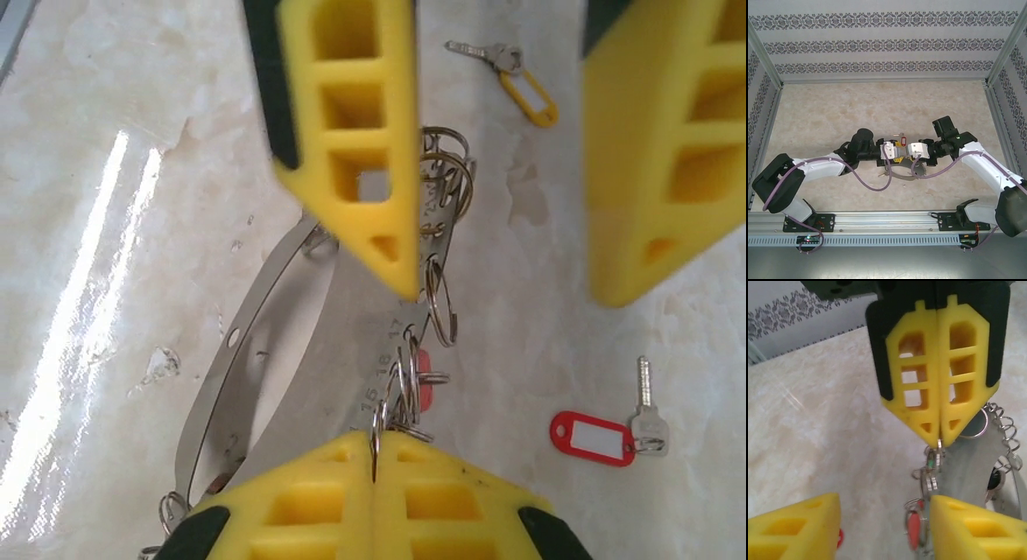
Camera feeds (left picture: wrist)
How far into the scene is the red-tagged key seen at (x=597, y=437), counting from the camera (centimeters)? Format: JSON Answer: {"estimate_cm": 23.9}
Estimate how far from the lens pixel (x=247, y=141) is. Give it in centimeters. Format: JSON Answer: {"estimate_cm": 23.9}
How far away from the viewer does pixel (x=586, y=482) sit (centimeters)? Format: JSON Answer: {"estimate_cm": 23.4}
